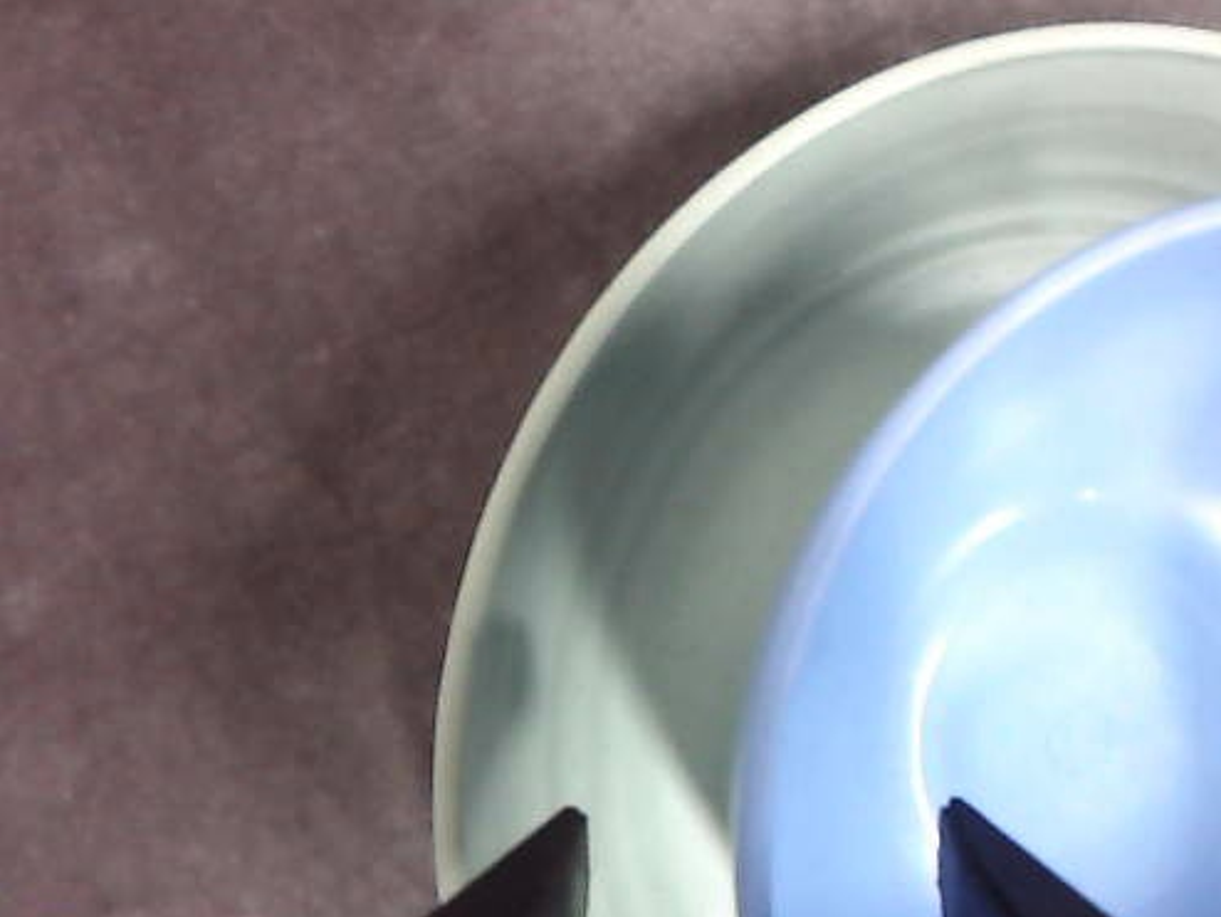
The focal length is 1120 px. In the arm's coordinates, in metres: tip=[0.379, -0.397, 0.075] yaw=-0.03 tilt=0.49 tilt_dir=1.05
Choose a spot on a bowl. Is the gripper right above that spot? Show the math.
Bowl: pixel (1145, 668)
Spot straight below the gripper: (712, 796)
Gap right in the picture: about 0.067 m
Gap up in the picture: about 0.017 m
Picture right, in the arm's axes = (cos(yaw), sin(yaw)) = (cos(-0.03), sin(-0.03)) = (1.000, -0.030)
Picture up, in the arm's axes = (-sin(yaw), cos(yaw)) = (0.030, 1.000)
Move = gap right * picture right + gap up * picture up = 0.067 * (1.000, -0.030) + 0.017 * (0.030, 1.000) = (0.068, 0.015) m
New position = tip + move = (0.379, -0.397) + (0.068, 0.015) = (0.447, -0.382) m
Length of the move = sqrt(0.068^2 + 0.015^2) = 0.070 m
Lined up (within 0.02 m)? 0.070 >= 0.02, so no
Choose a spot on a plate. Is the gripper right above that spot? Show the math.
Plate: pixel (629, 542)
Spot straight below the gripper: (712, 796)
Gap right in the picture: about -0.013 m
Gap up in the picture: about 0.035 m
Picture right, in the arm's axes = (cos(yaw), sin(yaw)) = (cos(-0.03), sin(-0.03)) = (1.000, -0.030)
Picture up, in the arm's axes = (-sin(yaw), cos(yaw)) = (0.030, 1.000)
Move = gap right * picture right + gap up * picture up = -0.013 * (1.000, -0.030) + 0.035 * (0.030, 1.000) = (-0.012, 0.035) m
New position = tip + move = (0.379, -0.397) + (-0.012, 0.035) = (0.367, -0.362) m
Length of the move = sqrt((-0.012)^2 + 0.035^2) = 0.037 m
Lined up (within 0.02 m)? 0.037 >= 0.02, so no
